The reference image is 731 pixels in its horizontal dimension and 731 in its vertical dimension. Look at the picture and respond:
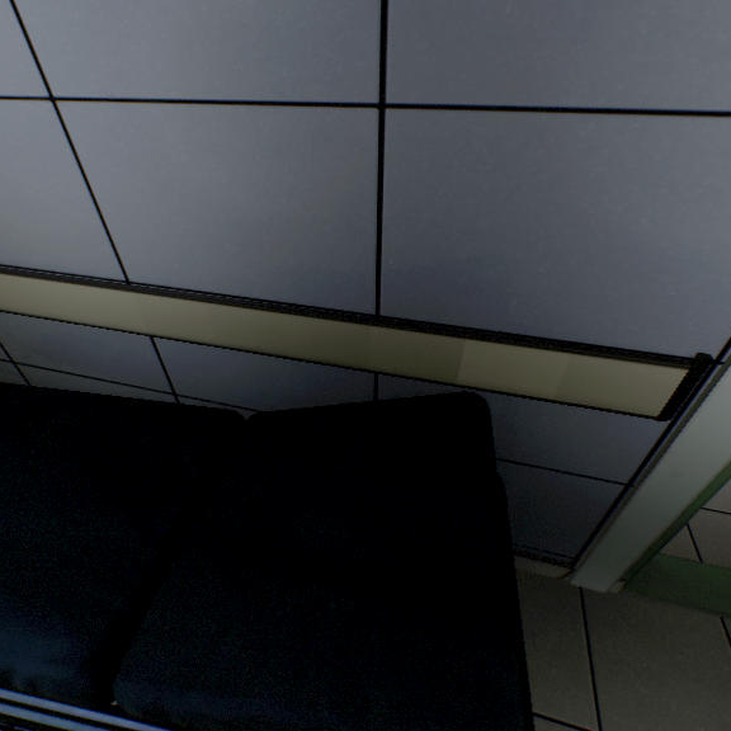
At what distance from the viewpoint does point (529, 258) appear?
936 mm

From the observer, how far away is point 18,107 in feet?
3.32

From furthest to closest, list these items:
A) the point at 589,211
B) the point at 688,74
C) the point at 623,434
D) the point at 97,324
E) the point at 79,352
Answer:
the point at 79,352, the point at 97,324, the point at 623,434, the point at 589,211, the point at 688,74

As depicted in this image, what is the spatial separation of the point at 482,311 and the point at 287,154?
0.60 meters

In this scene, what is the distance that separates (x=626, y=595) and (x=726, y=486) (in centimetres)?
90

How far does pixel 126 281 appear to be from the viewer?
128cm

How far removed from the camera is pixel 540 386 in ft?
3.54

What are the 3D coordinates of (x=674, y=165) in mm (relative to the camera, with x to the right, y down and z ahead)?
(565, -366, 773)

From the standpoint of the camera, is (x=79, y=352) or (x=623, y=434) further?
(x=79, y=352)

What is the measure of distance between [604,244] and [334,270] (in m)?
0.62

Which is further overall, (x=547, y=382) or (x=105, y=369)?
(x=105, y=369)

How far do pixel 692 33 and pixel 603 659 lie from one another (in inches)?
70.8

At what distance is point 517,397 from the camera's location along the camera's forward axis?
1186mm

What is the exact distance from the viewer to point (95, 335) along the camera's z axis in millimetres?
1488

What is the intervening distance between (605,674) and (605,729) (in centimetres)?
16

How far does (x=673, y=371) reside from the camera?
0.96m

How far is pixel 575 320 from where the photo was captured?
3.28 ft

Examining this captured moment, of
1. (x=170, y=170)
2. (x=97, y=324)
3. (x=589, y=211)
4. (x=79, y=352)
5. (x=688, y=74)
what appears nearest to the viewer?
(x=688, y=74)

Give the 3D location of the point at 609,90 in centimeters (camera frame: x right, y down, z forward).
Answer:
(42, -48, 73)

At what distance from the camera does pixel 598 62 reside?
2.34ft

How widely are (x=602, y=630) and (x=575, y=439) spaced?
2.87ft

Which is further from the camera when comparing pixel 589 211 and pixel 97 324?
pixel 97 324

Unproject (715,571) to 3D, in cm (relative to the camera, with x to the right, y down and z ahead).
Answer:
(143, 84, 168)
